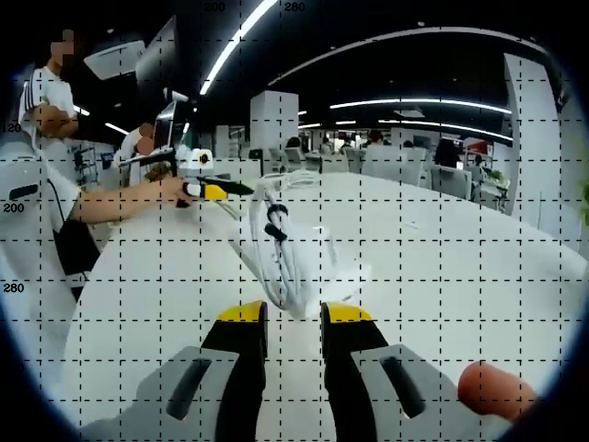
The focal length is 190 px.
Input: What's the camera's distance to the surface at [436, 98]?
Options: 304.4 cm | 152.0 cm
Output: 304.4 cm
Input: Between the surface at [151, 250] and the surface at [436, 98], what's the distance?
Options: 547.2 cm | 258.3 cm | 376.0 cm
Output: 547.2 cm
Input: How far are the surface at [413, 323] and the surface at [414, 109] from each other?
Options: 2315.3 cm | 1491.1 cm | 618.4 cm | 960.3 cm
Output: 618.4 cm
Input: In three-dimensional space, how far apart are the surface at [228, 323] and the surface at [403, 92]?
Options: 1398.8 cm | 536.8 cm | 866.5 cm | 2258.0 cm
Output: 536.8 cm
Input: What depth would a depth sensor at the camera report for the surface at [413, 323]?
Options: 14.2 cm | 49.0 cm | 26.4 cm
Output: 14.2 cm
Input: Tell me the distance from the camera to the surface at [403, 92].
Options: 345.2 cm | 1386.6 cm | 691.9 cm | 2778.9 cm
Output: 345.2 cm
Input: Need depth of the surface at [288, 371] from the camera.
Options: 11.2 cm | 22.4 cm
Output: 11.2 cm
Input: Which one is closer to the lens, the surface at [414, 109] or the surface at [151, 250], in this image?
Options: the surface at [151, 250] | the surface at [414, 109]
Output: the surface at [151, 250]
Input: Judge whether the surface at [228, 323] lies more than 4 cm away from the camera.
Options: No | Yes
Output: Yes
